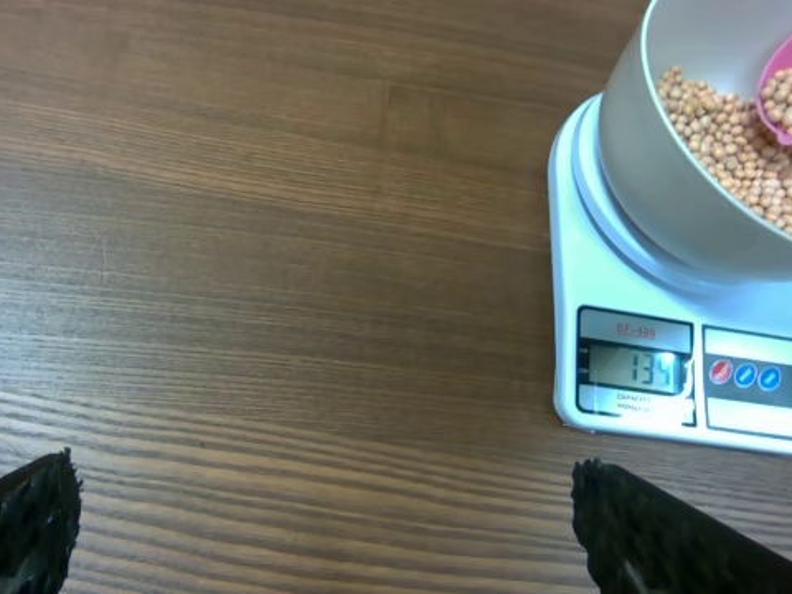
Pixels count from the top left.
Prompt: How far back from the lens is the white bowl at column 718, row 38 (mm)? No need to be exact.
Response: 302

Prompt: How far from the tips of my gripper is the scale at column 688, row 365 (mm)? No need to be exact.
Response: 261

Prompt: Where's the white bowl at column 718, row 38 relative to the claw, left or right?
Response: right

Prompt: Teleop question: on the wrist feed, do I drive up or down to aim at the white bowl at column 718, row 38?
Response: up

